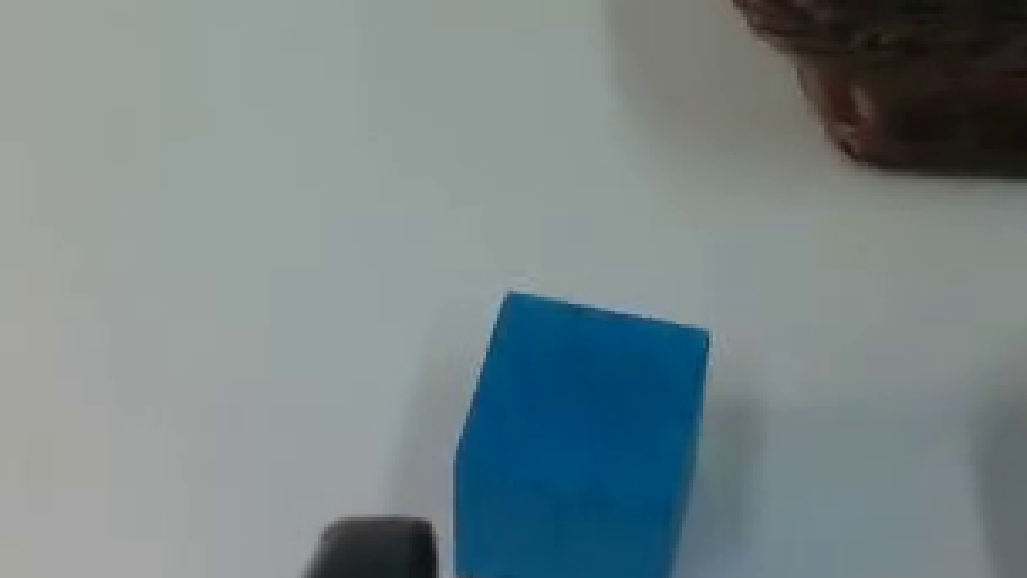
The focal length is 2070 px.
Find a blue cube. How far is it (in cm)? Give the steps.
Position in the image: (589, 400)
Edges: (464, 432), (689, 478)
Apparent span = sqrt((689 - 464)^2 + (478 - 432)^2) = 230 px
Actual span ≈ 5.0 cm
Depth = focal length * actual span / apparent span = 2070 * 5.0 / 230 = 45.0 cm
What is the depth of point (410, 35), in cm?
60.3
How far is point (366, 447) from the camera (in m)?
0.504
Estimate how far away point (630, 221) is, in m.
0.556
